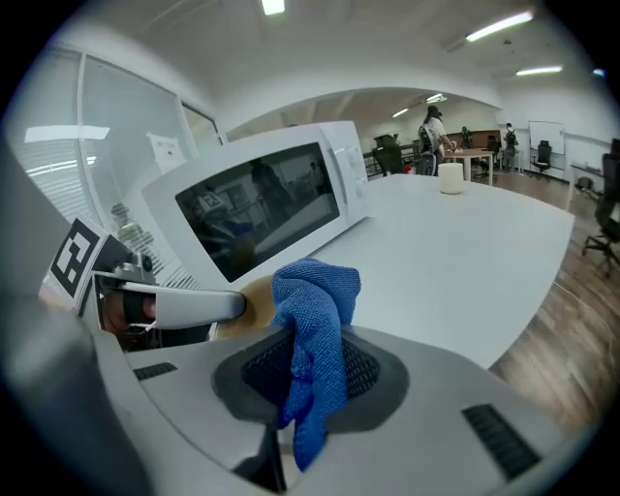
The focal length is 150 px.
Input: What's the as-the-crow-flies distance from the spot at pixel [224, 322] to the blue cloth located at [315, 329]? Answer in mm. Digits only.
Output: 94
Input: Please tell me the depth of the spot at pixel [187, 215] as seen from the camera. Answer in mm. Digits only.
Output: 172
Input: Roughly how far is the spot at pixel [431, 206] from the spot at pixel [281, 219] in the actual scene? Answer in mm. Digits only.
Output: 382
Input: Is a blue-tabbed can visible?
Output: Nope
